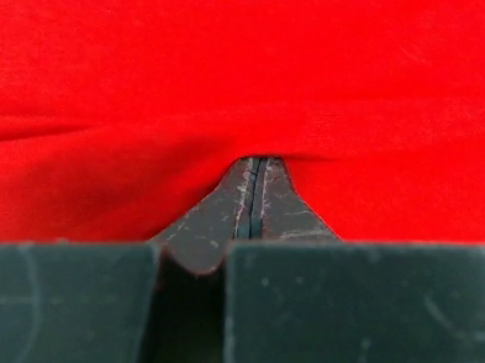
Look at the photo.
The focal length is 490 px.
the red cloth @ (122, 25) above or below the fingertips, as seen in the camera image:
above
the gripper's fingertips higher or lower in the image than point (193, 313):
higher
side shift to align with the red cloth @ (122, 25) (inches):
left 1.8
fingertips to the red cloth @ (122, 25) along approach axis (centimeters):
3.7
